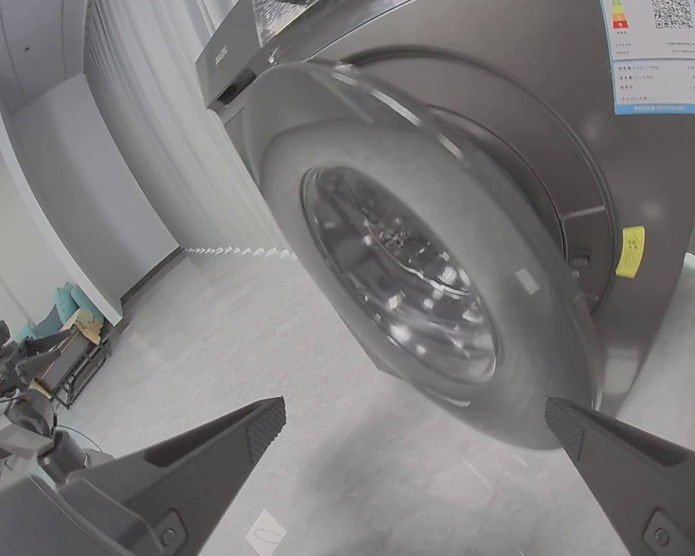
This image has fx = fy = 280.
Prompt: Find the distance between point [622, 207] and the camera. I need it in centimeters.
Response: About 14.8 cm

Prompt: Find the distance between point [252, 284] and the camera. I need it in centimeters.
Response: About 174.6 cm

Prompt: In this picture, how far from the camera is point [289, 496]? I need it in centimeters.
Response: About 62.4 cm

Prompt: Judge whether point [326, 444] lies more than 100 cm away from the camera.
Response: No

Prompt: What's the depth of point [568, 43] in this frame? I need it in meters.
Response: About 0.106 m

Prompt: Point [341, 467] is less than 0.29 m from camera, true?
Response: No

